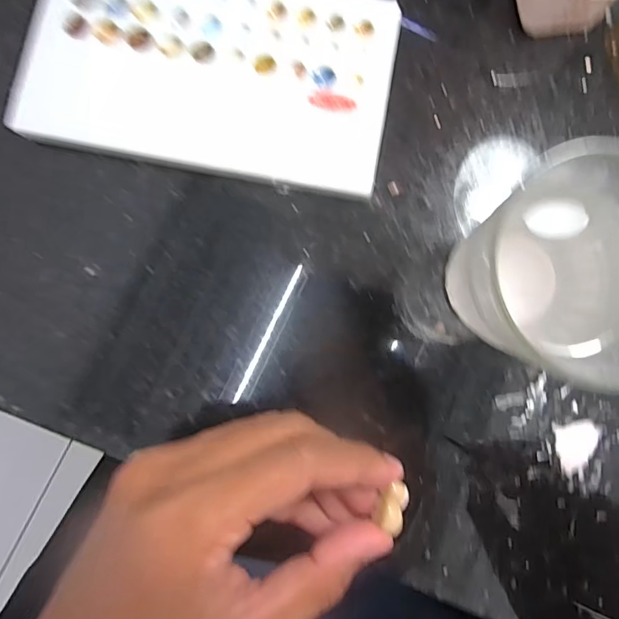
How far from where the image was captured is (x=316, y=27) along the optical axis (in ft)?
0.65

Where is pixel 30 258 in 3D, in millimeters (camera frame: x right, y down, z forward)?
(-116, -25, 215)

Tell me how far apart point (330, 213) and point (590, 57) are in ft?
0.52

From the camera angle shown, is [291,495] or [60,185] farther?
[60,185]

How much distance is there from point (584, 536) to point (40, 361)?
0.822 feet

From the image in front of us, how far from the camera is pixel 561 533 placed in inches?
7.97

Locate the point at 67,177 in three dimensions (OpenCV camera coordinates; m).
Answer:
(-0.104, -0.060, 0.213)

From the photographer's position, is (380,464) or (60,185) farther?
(60,185)

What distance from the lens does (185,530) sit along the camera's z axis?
14.3 cm

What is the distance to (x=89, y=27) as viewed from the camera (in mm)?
202

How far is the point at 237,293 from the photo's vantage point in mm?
212

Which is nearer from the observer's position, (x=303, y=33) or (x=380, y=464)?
(x=380, y=464)

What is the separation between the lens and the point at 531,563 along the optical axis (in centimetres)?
20.2

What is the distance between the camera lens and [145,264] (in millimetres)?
212

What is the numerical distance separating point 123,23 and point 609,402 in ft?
0.92

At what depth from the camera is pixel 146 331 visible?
21.3cm

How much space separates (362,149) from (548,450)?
0.533ft

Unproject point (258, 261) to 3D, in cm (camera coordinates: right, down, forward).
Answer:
(-2.1, -2.4, 21.1)

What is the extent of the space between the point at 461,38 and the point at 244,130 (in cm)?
11.7

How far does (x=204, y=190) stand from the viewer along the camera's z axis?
212 mm

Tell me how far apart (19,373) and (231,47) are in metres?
0.17
